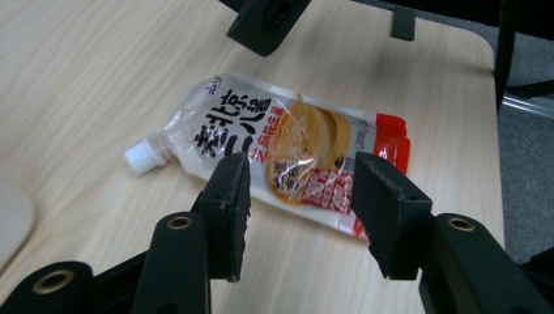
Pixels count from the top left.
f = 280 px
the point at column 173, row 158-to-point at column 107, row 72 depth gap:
3.5 cm
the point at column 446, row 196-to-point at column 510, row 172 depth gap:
70.8 cm
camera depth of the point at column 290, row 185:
17.0 cm
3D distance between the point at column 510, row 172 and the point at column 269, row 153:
103.3 cm
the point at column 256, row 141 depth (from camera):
17.8 cm
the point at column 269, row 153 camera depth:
17.6 cm
